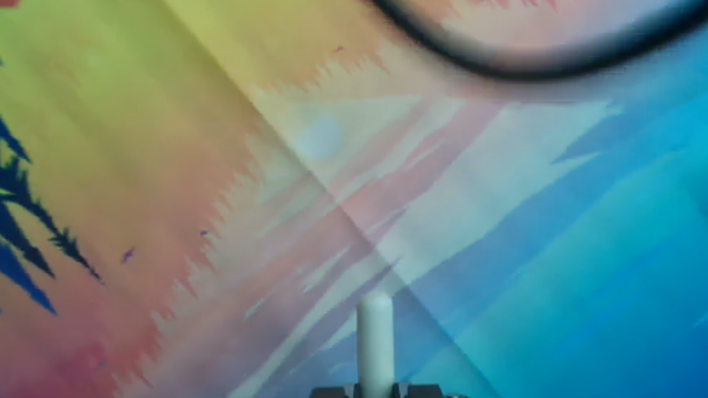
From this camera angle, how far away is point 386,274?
1.021ft

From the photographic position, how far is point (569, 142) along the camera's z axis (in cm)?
32.1

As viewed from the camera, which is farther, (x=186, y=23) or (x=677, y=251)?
(x=677, y=251)

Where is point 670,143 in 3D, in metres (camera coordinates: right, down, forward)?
(0.162, -0.028, 0.326)

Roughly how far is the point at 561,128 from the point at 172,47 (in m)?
0.190

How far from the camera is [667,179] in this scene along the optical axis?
0.326m

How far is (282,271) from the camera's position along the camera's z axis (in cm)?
30.6

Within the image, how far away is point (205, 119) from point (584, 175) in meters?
0.187

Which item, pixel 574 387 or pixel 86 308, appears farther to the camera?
pixel 574 387

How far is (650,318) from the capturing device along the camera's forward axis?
0.325 metres

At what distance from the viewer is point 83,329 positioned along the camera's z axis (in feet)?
0.974

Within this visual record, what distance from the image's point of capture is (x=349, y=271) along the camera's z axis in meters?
0.309

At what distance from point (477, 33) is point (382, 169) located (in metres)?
0.081

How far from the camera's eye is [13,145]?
29.3 cm

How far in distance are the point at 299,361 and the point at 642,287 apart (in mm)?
178

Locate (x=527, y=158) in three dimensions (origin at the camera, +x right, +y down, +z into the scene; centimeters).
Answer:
(8.6, -2.0, 31.8)

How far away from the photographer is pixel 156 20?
0.299m

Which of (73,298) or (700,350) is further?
(700,350)

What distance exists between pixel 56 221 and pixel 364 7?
0.170 metres

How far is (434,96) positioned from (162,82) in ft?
0.414

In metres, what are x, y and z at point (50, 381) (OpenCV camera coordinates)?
(-0.135, 0.082, 0.296)
